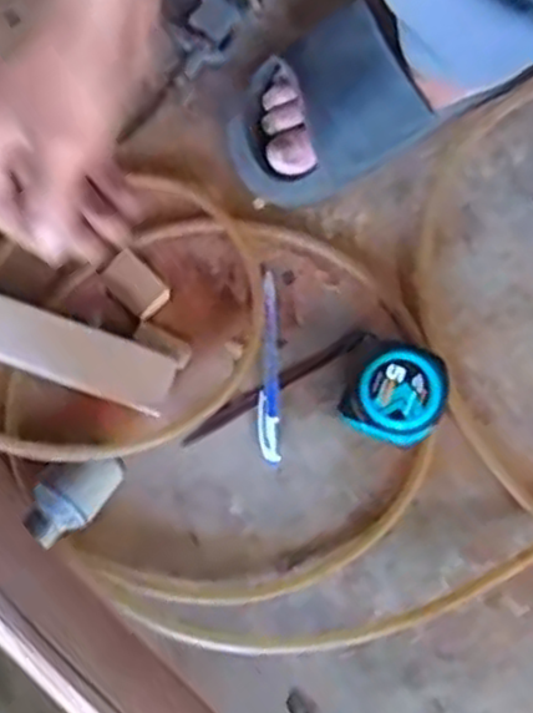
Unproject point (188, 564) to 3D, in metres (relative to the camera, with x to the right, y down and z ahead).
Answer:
(-0.052, 0.135, 0.562)

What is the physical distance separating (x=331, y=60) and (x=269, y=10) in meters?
0.100

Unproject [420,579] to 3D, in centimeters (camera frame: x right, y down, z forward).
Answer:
(9.9, 14.5, 57.1)

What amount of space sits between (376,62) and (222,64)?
11.9cm

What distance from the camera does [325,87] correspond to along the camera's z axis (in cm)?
57.1

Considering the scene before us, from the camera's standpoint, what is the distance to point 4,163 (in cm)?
42.9

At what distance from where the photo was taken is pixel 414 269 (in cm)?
60.3

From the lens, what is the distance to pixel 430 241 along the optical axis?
60.5 cm

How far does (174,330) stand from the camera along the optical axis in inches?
23.11

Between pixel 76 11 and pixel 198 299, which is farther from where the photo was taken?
pixel 198 299

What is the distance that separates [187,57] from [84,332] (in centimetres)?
21.6

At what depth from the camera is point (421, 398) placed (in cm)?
54.5

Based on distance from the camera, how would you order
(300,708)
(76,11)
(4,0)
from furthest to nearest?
1. (4,0)
2. (300,708)
3. (76,11)

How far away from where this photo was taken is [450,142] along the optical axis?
620 millimetres

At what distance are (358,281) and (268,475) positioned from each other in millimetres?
146

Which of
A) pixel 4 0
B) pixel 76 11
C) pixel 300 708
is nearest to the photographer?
pixel 76 11

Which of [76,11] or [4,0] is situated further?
[4,0]

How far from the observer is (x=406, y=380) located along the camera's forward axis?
1.796 ft

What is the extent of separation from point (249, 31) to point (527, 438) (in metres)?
0.347

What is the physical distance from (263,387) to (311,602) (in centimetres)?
14.3

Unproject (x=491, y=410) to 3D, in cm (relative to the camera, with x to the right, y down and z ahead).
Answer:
(15.0, 3.6, 59.2)

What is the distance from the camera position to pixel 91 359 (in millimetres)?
544
